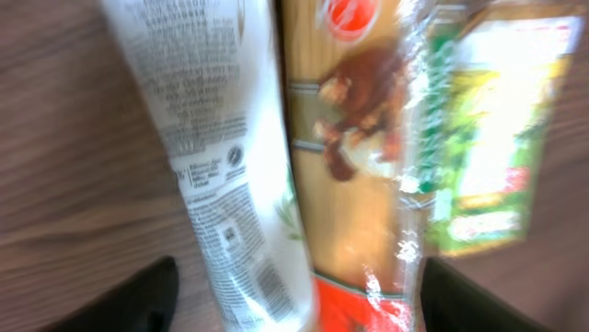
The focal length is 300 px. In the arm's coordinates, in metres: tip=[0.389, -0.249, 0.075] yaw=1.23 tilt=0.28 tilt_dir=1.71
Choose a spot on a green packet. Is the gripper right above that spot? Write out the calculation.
Green packet: pixel (516, 41)
Spot straight below the gripper: (269, 211)
Error right in the picture ≈ 0.113 m
Error up in the picture ≈ 0.074 m
Picture right, in the arm's axes = (cos(yaw), sin(yaw)) = (cos(1.23), sin(1.23)) = (0.334, 0.942)
Picture up, in the arm's axes = (-sin(yaw), cos(yaw)) = (-0.942, 0.334)
Move = error right × picture right + error up × picture up = 0.113 × (0.334, 0.942) + 0.074 × (-0.942, 0.334) = (-0.032, 0.131) m
Goal = tip + move = (0.389, -0.249) + (-0.032, 0.131) = (0.357, -0.118) m
Length of the move = √((-0.032)² + 0.131²) = 0.135 m
Lined up (within 0.02 m)? 0.135 ≥ 0.02, so no
